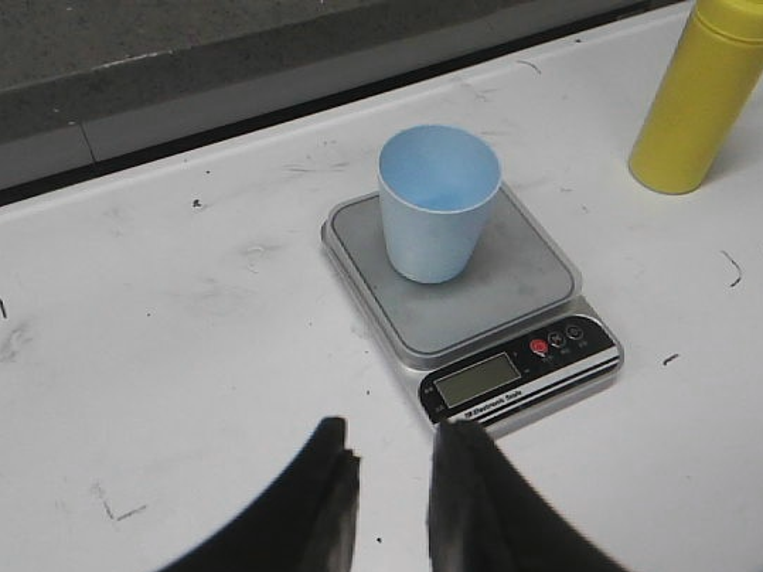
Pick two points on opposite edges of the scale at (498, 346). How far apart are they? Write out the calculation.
Actual span ≈ 14.4 cm
Edge pixels: (383, 346), (557, 247)
Span in the image = √((557 − 383)² + (346 − 247)²) = 200 px
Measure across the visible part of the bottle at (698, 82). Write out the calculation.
Actual span ≈ 6.1 cm
Edge pixels: (668, 67), (743, 104)
Span in the image = √((743 − 668)² + (104 − 67)²) = 84 px
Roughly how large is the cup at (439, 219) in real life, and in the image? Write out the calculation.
Actual span ≈ 9.9 cm
Edge pixels: (439, 125), (439, 282)
Span in the image = 282 − 125 = 157 px
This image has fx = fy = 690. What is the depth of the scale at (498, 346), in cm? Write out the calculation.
Depth = focal length × actual span ÷ span in the image = 690 × 14.4 ÷ 200 = 49.7 cm
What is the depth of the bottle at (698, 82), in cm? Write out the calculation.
Depth = focal length × actual span ÷ span in the image = 690 × 6.1 ÷ 84 = 50.1 cm
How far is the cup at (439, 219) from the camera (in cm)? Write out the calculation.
Depth = focal length × actual span ÷ span in the image = 690 × 9.9 ÷ 157 = 43.5 cm
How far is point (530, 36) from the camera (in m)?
0.700
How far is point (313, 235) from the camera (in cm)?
53.3
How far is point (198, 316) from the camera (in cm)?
48.2
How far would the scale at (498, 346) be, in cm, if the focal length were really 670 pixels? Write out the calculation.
Depth = focal length × actual span ÷ span in the image = 670 × 14.4 ÷ 200 = 48.2 cm
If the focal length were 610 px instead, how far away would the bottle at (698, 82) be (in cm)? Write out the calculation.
Depth = focal length × actual span ÷ span in the image = 610 × 6.1 ÷ 84 = 44.3 cm
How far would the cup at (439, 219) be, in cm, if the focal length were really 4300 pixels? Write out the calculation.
Depth = focal length × actual span ÷ span in the image = 4300 × 9.9 ÷ 157 = 271.1 cm
